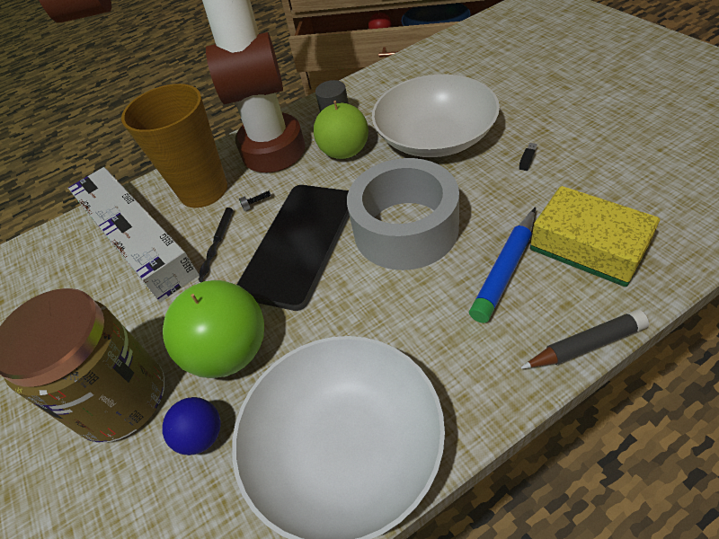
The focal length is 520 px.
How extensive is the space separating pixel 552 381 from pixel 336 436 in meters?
0.172

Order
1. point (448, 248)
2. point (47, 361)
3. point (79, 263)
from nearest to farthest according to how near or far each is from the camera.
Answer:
point (47, 361) → point (448, 248) → point (79, 263)

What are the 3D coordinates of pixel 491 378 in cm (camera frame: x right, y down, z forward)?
(10.4, 8.6, 40.9)

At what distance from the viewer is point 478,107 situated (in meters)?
0.604

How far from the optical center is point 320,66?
1.338 meters

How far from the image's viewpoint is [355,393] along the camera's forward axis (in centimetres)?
41.3

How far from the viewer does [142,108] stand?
544 millimetres

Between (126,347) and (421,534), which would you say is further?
(421,534)

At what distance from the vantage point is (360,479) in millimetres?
371

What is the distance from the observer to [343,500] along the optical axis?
1.192 ft

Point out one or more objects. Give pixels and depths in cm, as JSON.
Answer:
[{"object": "jar", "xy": [79, 365], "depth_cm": 35.1}, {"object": "marker", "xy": [502, 270], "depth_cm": 45.1}, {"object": "bowl", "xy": [338, 440], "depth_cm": 39.1}]

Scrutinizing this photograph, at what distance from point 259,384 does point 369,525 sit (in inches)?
5.09

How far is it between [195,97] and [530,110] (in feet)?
1.255

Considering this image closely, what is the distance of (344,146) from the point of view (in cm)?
57.3

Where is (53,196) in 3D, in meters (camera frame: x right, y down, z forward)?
(-1.051, -0.252, 1.773)

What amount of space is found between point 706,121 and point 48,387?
667 mm

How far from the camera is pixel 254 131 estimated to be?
22.94 inches

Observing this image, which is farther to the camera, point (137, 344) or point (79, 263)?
point (79, 263)
